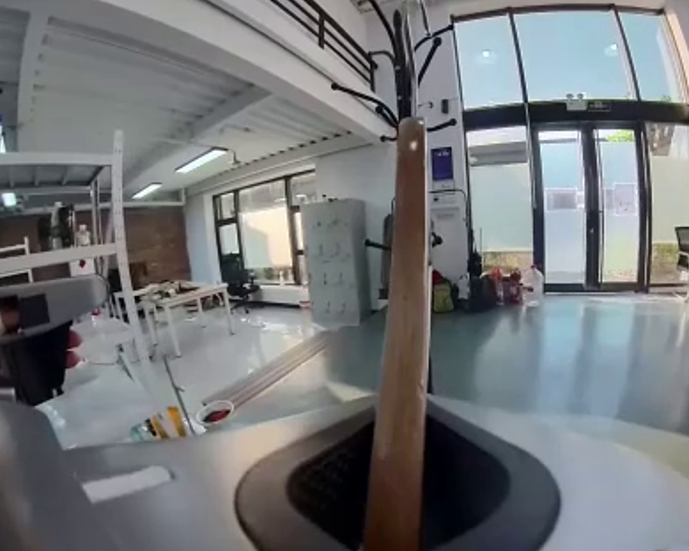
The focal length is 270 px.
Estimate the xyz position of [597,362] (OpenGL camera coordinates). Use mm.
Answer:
(1847, -699, -1392)

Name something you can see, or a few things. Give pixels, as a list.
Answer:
- hanger (395,388)

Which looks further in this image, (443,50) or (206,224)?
(206,224)

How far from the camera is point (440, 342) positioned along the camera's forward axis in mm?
2339

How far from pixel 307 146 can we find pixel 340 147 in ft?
2.11

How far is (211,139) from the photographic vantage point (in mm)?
3193

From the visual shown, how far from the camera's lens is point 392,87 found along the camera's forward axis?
3262 millimetres

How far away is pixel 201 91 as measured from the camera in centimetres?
221.9

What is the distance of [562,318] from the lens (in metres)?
2.22

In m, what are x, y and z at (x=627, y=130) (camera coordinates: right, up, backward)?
(3.488, 1.911, -1.918)

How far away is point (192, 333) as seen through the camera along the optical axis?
4.04 m

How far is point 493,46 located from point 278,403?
15.663 feet

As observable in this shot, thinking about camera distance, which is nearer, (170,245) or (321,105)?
(321,105)

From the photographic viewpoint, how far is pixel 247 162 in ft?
15.57

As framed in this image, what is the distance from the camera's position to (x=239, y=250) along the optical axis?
5.49 metres

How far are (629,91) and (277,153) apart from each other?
17.746 ft

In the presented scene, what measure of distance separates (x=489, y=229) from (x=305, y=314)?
3105 millimetres

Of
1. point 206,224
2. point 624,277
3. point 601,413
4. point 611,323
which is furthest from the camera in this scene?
point 206,224
